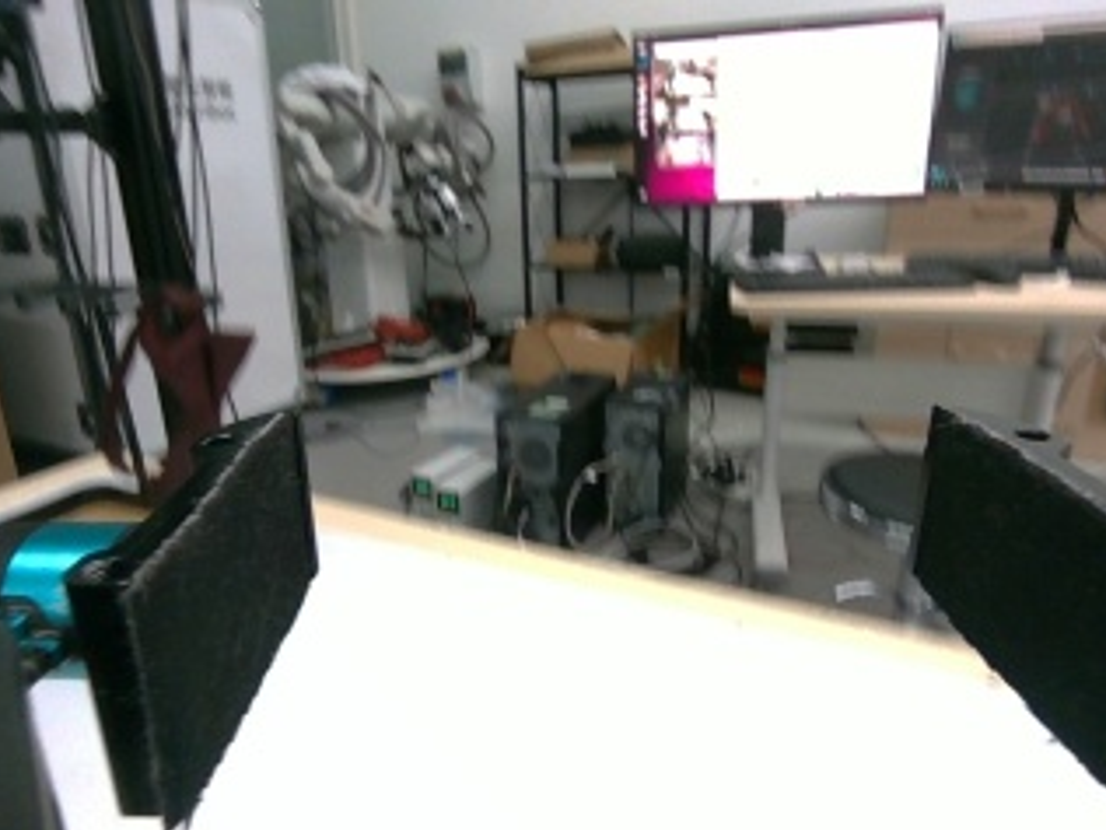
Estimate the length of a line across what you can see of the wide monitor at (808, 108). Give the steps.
Physical size ≈ 59.5 cm
Endpoints: (638, 118), (932, 101)
Apparent size = √((932 - 638)² + (118 - 101)²) = 294 px
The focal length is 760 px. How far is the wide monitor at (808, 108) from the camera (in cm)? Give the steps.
Depth = focal length × physical size / apparent size = 760 × 59.5 / 294 = 153.8 cm
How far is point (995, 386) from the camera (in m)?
1.74
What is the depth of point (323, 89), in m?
2.98
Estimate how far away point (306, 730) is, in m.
0.38
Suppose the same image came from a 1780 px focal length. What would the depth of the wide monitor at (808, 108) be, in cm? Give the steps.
Depth = focal length × physical size / apparent size = 1780 × 59.5 / 294 = 360.2 cm
